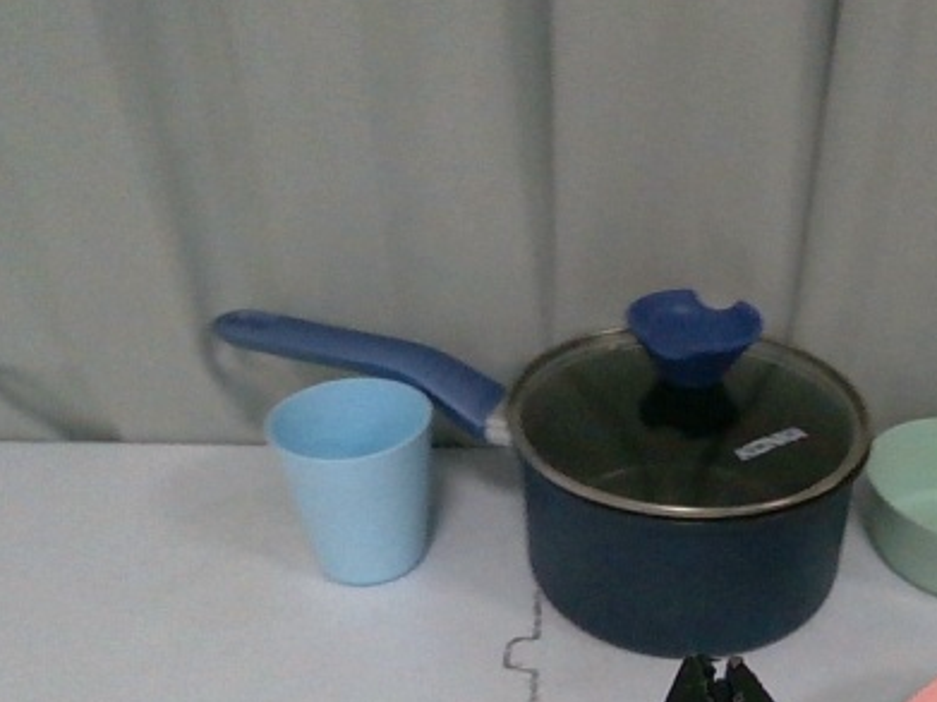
Input: Give me the width of the light blue cup, please. No need to be exact.
Output: About 63 mm.
Input: How long is the light blue cup in reality? No need to be exact.
Output: About 102 mm.
Input: Where along the depth axis is the light blue cup, counting from the camera? No need to be exact.
Output: About 486 mm.
